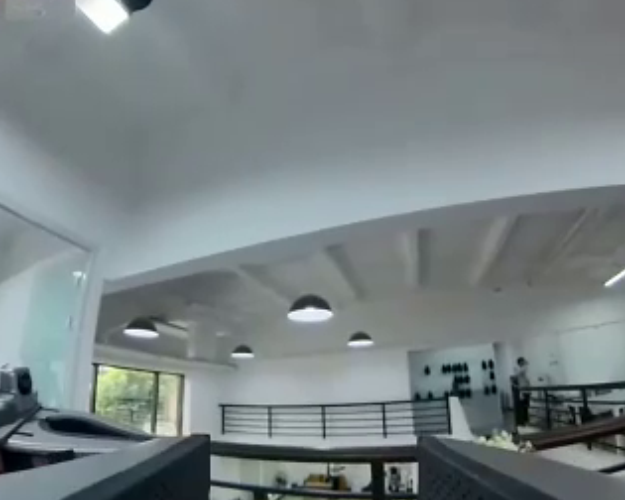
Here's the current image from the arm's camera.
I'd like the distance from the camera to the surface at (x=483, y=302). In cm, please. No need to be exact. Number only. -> 617
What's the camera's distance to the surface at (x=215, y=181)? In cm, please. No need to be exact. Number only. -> 233
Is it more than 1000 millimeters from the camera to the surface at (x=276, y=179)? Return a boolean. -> true
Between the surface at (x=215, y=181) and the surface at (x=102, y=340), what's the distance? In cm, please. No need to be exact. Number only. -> 376
